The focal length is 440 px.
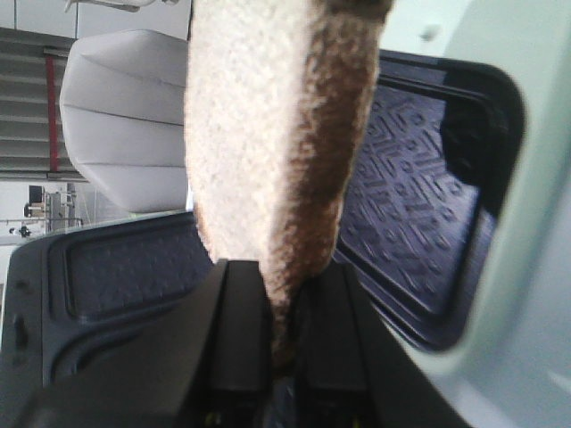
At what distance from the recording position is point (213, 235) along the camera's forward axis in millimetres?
150

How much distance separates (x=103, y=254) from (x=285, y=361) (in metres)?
0.213

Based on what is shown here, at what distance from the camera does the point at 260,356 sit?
80mm

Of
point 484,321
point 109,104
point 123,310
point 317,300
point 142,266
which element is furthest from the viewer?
point 109,104

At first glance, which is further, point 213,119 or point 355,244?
point 355,244

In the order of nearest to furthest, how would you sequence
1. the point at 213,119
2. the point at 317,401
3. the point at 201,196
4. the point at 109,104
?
1. the point at 317,401
2. the point at 213,119
3. the point at 201,196
4. the point at 109,104

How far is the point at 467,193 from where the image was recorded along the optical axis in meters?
0.199

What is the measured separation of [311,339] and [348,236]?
0.198m

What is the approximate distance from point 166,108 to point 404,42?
1.158 metres

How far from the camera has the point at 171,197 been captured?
1296 mm

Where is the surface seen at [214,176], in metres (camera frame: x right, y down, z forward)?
(-0.024, -0.006, 0.146)

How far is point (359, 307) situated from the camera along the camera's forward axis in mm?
93

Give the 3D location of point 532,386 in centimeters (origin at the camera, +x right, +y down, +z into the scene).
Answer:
(12.9, 10.1, 23.2)

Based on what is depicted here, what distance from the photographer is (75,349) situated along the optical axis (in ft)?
0.751

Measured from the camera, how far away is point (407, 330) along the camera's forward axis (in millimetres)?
230

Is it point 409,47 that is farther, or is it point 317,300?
point 409,47

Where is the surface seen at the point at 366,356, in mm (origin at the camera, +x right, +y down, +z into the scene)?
(14, 29, 79)

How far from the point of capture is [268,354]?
83 millimetres

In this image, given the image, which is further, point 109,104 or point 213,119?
point 109,104

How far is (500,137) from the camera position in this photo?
184 millimetres

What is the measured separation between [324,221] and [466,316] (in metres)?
0.139

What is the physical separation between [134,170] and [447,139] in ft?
3.917

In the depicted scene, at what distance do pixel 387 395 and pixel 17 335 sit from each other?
22.3 cm
